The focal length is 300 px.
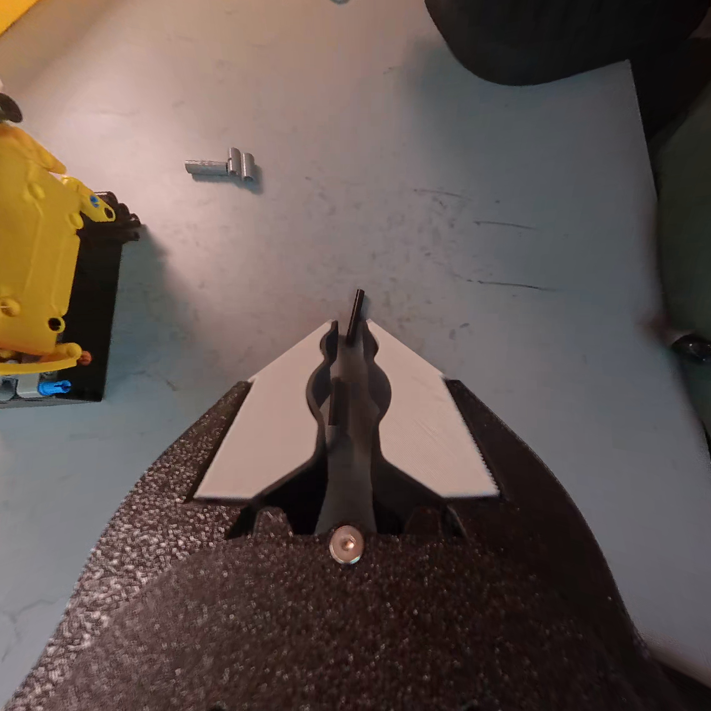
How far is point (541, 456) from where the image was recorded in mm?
144

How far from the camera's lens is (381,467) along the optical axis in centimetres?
7.4

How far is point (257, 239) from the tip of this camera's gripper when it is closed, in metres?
0.08

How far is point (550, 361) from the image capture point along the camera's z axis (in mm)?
154

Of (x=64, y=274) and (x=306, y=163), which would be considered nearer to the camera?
(x=64, y=274)

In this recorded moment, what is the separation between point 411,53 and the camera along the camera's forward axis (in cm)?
19.9

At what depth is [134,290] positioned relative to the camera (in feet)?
0.54

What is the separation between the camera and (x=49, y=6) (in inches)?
8.21

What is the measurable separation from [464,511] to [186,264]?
178 mm

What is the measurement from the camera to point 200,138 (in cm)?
18.5

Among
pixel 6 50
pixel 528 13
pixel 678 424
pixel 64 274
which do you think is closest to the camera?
pixel 64 274

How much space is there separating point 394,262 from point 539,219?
0.09m

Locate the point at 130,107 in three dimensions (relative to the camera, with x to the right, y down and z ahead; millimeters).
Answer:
(-143, -158, 190)

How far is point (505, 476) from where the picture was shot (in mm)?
68

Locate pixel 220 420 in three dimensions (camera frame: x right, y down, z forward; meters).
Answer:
(-0.037, 0.018, 0.081)

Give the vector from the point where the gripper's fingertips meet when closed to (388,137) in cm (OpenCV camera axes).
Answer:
(2.1, -12.1, 3.2)

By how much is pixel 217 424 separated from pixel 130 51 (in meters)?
0.28

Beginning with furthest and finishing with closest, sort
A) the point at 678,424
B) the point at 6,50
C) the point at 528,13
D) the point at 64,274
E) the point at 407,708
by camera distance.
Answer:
the point at 6,50 > the point at 528,13 > the point at 678,424 > the point at 64,274 > the point at 407,708

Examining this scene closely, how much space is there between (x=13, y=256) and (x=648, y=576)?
0.934ft

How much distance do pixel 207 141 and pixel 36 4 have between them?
0.18 metres

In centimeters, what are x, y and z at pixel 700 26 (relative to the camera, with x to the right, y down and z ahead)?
(23.6, -22.5, 20.4)

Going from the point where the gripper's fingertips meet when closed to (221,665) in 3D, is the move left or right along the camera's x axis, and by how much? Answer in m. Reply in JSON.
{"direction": "left", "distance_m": 0.018}

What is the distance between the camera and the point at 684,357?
0.15 m

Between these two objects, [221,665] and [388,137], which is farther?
[388,137]

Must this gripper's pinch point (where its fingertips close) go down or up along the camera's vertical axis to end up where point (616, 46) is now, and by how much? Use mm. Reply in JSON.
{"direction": "up", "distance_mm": 180}

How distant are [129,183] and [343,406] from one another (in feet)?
0.60

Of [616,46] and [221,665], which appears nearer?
[221,665]
